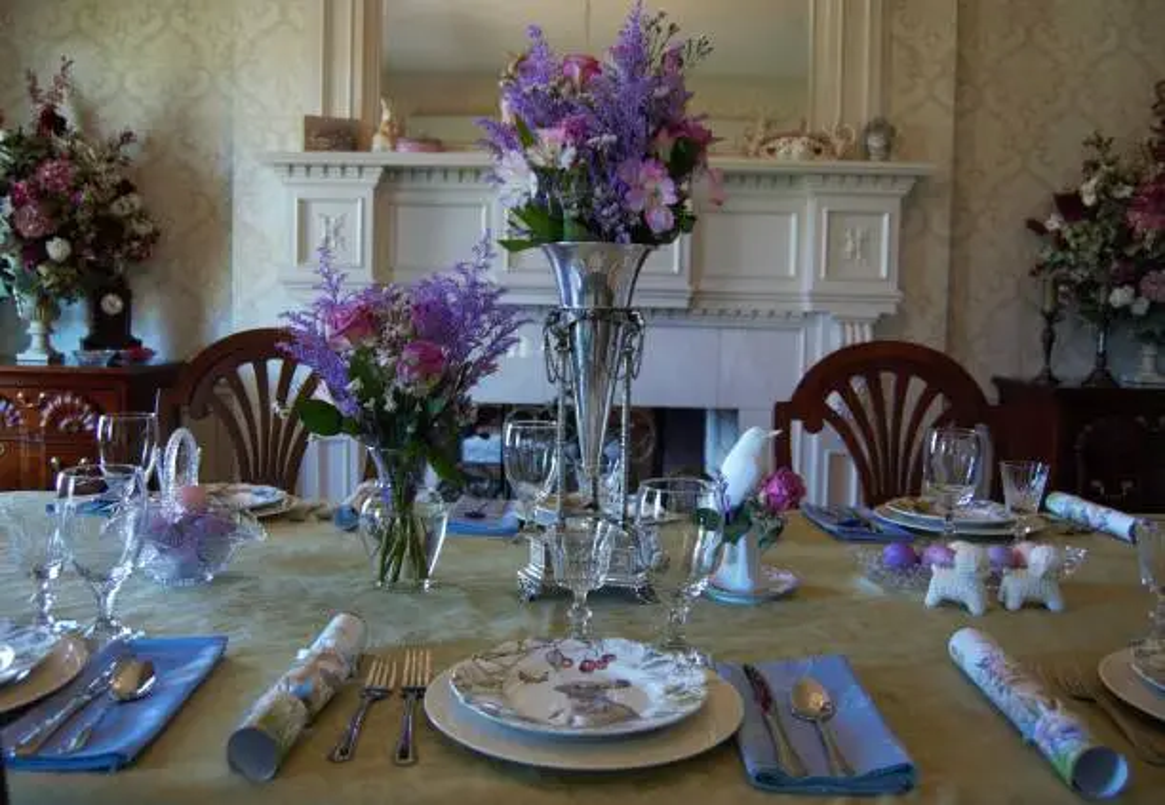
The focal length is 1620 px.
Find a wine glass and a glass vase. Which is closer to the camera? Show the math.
Wine glass: pixel (678, 549), depth ≈ 155.1 cm
Glass vase: pixel (402, 522), depth ≈ 184.6 cm
Depths: 155.1 < 184.6
Closer to the camera: wine glass
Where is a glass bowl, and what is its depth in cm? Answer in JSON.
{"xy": [924, 571], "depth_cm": 189.2}
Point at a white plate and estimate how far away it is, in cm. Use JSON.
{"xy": [585, 752], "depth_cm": 135.4}
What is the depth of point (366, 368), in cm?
177.4
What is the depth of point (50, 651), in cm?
150.4
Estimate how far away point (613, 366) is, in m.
1.848
